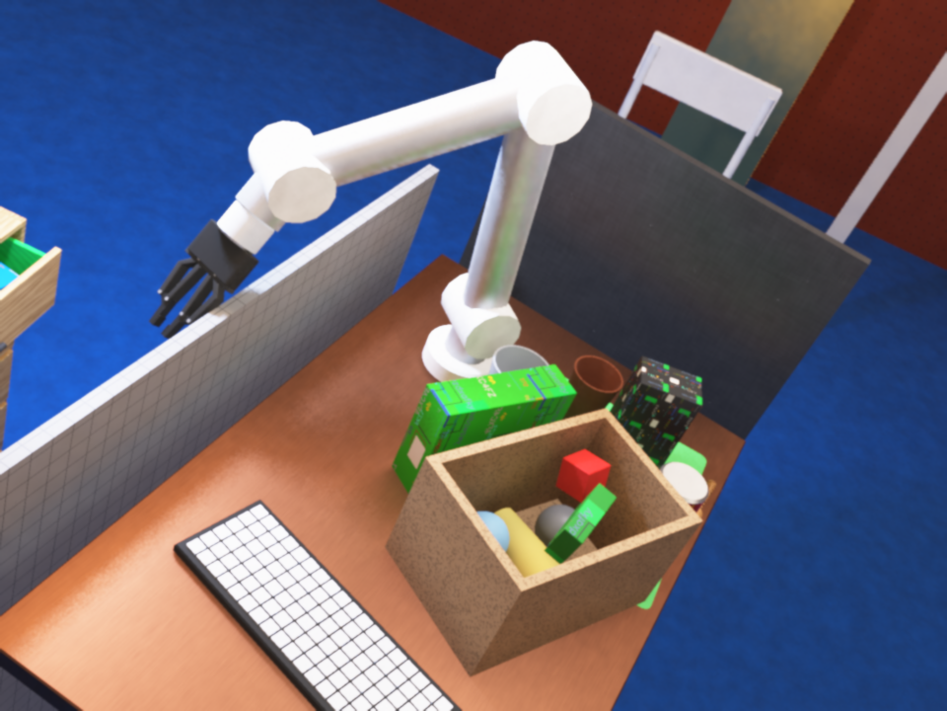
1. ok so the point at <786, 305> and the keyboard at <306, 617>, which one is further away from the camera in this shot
The point at <786, 305> is deeper.
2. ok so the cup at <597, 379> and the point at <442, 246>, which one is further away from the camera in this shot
The point at <442, 246> is deeper.
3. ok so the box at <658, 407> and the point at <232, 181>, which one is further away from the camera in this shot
The point at <232, 181> is deeper.
